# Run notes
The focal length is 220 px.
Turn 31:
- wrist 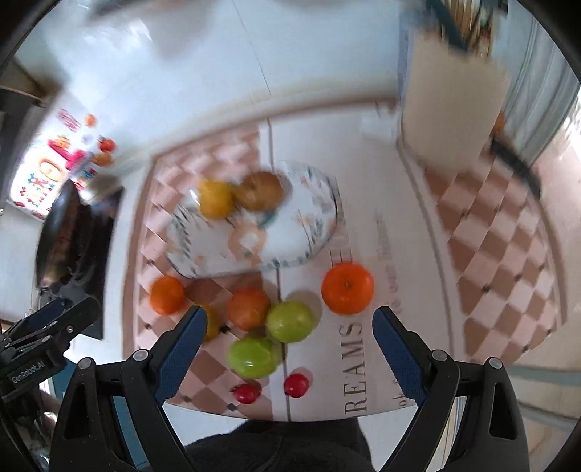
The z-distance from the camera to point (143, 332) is 323 mm.
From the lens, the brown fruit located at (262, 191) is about 283 mm away.
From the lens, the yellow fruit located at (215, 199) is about 297 mm away.
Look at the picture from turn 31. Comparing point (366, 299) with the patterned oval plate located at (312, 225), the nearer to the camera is point (366, 299).
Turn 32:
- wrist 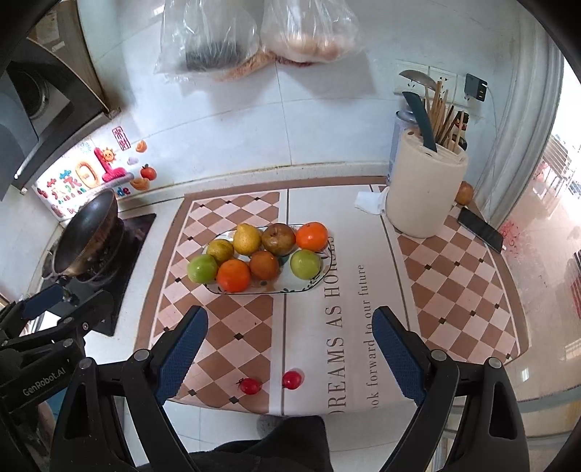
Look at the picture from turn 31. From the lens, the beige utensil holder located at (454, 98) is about 173 mm away.
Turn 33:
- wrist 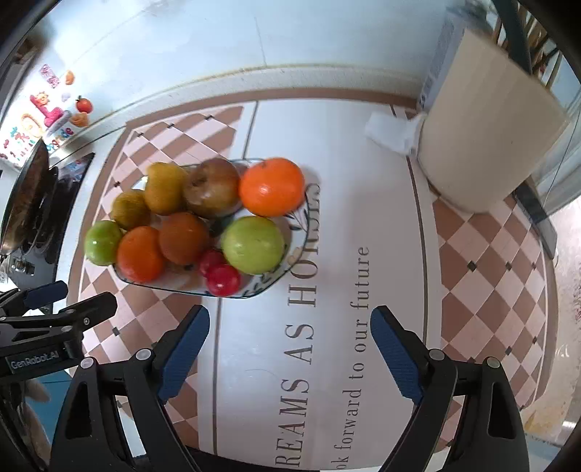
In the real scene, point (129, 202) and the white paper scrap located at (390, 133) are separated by 352 mm, point to point.
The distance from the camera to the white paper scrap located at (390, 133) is 262 mm.
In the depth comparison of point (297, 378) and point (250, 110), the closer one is point (297, 378).
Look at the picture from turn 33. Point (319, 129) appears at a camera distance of 285 mm.
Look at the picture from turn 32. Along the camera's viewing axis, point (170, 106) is 416 mm out.
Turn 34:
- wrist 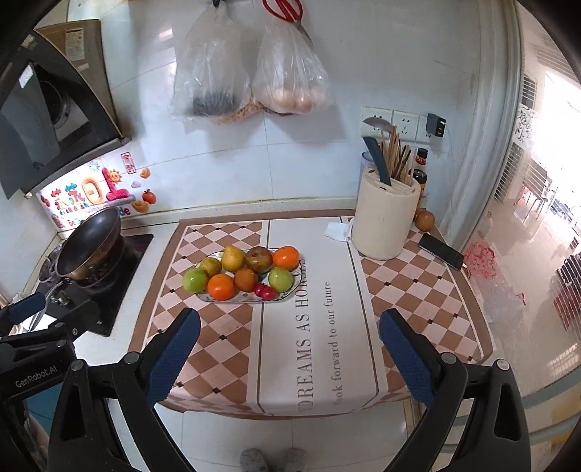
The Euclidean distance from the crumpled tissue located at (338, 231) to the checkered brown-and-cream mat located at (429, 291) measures 305 mm.
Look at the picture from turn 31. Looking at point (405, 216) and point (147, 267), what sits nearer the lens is point (405, 216).
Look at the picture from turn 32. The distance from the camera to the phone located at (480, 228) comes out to 426 mm.
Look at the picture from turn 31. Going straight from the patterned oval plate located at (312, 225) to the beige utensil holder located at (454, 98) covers 268 mm.
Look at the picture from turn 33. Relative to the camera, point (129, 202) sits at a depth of 214 mm.
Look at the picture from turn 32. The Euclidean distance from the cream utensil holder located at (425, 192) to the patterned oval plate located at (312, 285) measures 277 mm.
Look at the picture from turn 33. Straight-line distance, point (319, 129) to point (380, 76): 164 mm.
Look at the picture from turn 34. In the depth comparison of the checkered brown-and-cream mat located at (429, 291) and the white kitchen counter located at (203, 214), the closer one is the checkered brown-and-cream mat.
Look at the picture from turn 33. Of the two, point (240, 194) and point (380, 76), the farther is point (380, 76).
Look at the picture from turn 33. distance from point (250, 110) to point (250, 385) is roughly 385 mm
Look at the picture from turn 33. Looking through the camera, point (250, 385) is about 201 mm away.
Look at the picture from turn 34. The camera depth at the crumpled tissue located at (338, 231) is 635 mm.
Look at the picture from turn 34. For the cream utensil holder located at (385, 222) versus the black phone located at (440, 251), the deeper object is the black phone.
